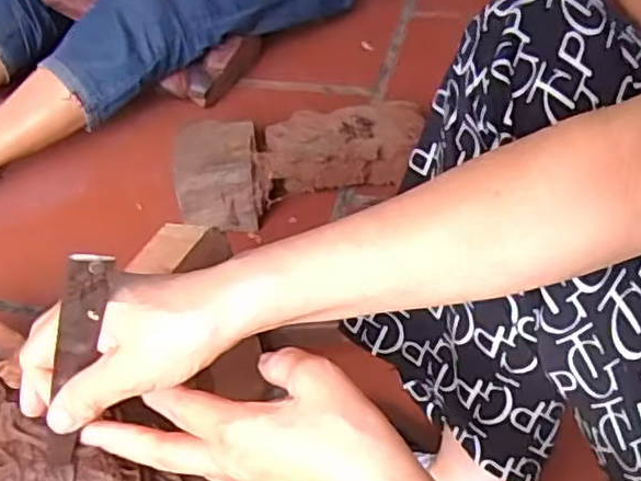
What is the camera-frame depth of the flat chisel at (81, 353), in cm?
34.8
